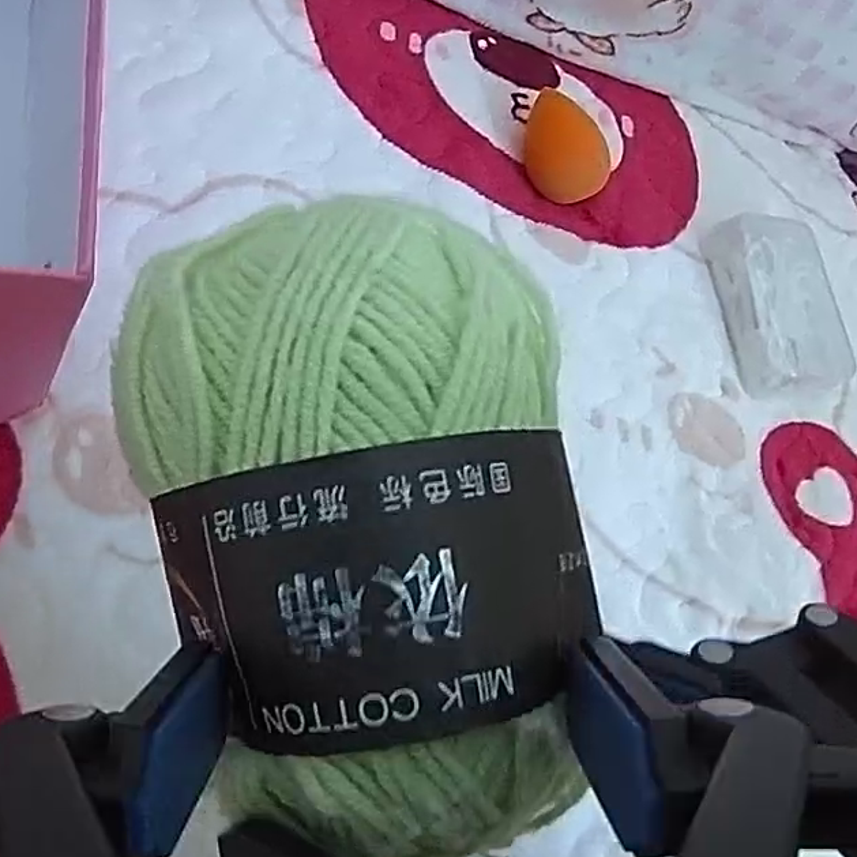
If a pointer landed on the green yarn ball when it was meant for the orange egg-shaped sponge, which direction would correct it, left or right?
Right
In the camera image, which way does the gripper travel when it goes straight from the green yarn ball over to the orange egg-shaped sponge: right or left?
Right
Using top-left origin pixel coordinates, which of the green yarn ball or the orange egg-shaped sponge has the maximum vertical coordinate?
The green yarn ball
